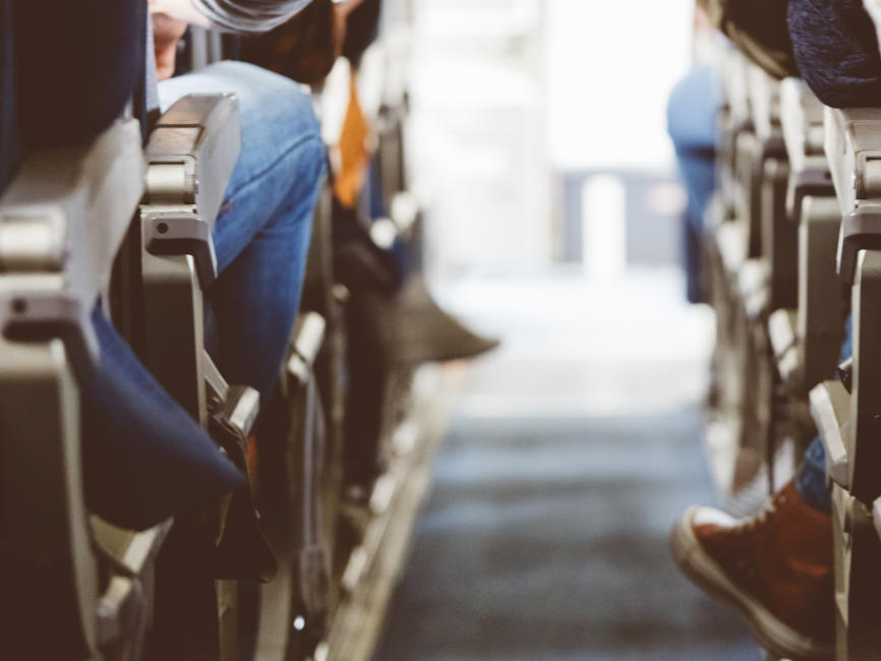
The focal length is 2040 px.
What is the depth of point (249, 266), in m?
2.295
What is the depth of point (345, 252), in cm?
310.0
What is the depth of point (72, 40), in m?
1.712
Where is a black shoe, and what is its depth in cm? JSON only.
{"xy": [431, 331], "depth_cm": 353.4}
